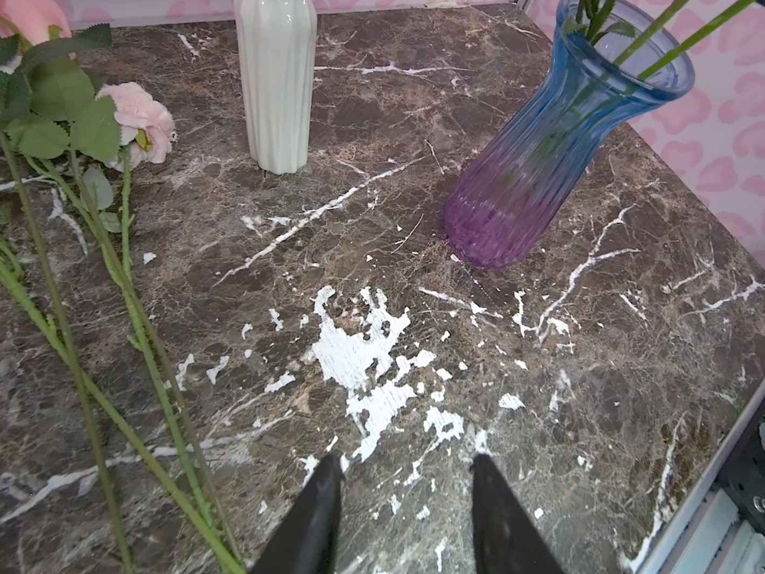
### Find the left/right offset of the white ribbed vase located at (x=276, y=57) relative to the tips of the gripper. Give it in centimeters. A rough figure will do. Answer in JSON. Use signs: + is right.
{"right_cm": -10}

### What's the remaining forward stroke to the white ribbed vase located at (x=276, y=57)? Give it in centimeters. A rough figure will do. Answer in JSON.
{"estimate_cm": 25}

